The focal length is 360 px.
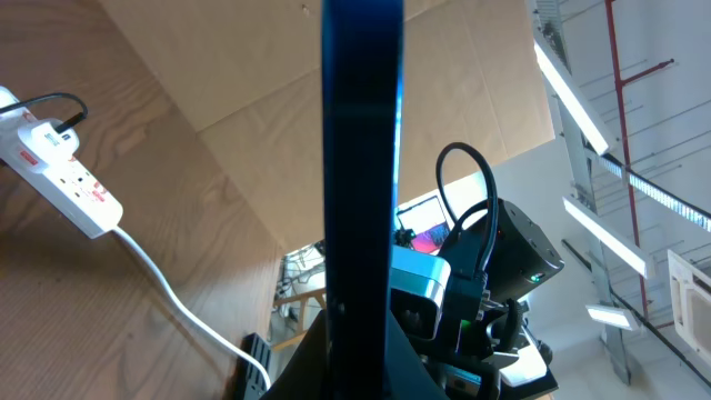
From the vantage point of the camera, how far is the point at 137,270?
0.527 metres

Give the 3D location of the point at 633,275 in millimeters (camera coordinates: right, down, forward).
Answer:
(3164, 856, 4098)

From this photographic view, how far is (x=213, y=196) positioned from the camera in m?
0.822

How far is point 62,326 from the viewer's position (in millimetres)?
397

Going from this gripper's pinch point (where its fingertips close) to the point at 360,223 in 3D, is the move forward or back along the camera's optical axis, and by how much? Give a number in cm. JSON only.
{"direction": "back", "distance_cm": 4.0}

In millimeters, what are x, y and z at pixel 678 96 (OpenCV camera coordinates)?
(2760, -899, 3078)

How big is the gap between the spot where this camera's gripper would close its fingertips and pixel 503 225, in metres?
0.182

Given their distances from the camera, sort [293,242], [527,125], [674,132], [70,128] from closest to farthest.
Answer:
1. [70,128]
2. [527,125]
3. [293,242]
4. [674,132]

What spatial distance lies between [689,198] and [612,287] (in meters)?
1.294

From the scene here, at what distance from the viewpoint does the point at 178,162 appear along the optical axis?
0.746m

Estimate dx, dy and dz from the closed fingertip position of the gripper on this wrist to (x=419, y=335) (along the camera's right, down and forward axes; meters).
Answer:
(0.033, 0.036, 0.091)

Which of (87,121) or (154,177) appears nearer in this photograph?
(87,121)

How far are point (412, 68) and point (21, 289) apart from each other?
2.478ft

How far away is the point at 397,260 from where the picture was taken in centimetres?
16.6

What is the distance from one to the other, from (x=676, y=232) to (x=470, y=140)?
4.169 metres

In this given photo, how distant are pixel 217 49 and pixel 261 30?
0.108 metres

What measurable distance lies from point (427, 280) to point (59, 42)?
72.4cm

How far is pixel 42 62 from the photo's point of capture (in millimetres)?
529

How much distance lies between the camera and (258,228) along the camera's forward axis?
0.967 meters

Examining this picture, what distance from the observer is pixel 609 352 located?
468.5 centimetres

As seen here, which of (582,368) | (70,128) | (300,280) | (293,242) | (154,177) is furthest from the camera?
(582,368)

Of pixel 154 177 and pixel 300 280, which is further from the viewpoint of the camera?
pixel 300 280

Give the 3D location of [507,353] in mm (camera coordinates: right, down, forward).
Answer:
(111, 114, 267)

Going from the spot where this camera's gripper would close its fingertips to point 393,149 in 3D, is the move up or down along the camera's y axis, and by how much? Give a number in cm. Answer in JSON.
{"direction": "up", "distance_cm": 4.1}

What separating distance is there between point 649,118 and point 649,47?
0.617 m

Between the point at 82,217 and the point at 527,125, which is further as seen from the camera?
the point at 527,125

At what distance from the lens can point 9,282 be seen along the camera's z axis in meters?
0.367
